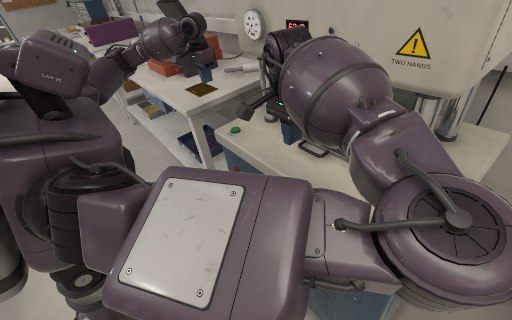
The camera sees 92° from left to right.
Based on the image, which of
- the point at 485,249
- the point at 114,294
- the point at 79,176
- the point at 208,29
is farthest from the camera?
the point at 208,29

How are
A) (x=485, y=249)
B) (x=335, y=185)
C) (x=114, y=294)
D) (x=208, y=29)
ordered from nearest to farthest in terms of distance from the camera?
(x=485, y=249)
(x=114, y=294)
(x=335, y=185)
(x=208, y=29)

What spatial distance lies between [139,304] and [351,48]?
1.113 feet

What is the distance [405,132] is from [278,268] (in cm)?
17.9

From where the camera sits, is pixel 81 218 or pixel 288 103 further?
pixel 288 103

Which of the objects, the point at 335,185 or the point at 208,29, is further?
the point at 208,29

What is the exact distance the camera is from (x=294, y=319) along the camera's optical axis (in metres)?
0.19

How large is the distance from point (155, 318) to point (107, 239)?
0.11m

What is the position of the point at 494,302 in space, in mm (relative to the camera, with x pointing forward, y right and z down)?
(154, 149, 89)

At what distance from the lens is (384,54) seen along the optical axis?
51.7 centimetres

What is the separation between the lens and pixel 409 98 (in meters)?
0.75

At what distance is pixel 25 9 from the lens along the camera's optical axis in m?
5.01

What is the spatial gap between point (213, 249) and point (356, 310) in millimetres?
886

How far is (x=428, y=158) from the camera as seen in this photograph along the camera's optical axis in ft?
0.73

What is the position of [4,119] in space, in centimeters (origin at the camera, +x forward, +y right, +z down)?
(41.1, -41.8, -6.7)

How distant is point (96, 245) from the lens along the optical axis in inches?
10.26

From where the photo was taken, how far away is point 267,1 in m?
0.69

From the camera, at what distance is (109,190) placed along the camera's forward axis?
0.29 meters

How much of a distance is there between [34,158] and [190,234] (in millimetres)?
270

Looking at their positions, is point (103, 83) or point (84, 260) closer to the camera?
point (84, 260)

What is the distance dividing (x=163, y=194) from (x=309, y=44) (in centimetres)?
25.3

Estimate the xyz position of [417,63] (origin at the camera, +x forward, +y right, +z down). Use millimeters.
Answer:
(478, 312, -187)

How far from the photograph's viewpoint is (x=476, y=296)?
0.15 metres
